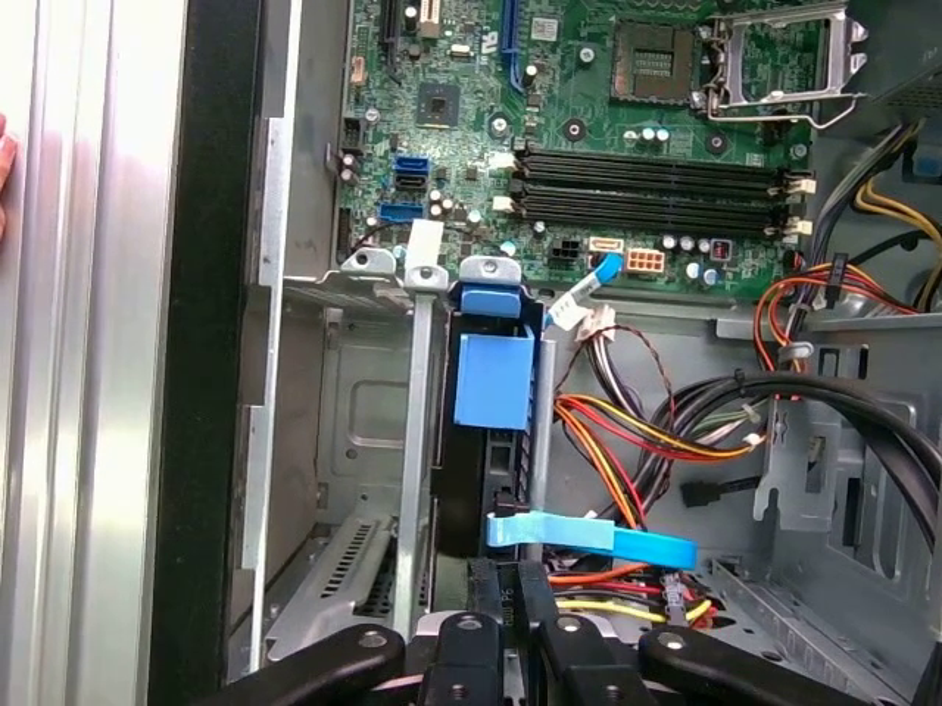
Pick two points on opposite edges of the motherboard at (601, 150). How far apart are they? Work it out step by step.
Physical span ≈ 24.2 cm
Edges: (340, 150), (808, 150)
Span in the image = 808 − 340 = 468 px
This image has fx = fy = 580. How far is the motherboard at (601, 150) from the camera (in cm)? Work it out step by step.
Depth = focal length × physical span ÷ span in the image = 580 × 24.2 ÷ 468 = 30.0 cm
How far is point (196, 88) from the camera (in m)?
0.144
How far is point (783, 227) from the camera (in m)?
0.290
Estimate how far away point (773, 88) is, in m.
0.298
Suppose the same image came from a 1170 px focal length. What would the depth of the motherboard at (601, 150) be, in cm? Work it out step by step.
Depth = focal length × physical span ÷ span in the image = 1170 × 24.2 ÷ 468 = 60.5 cm
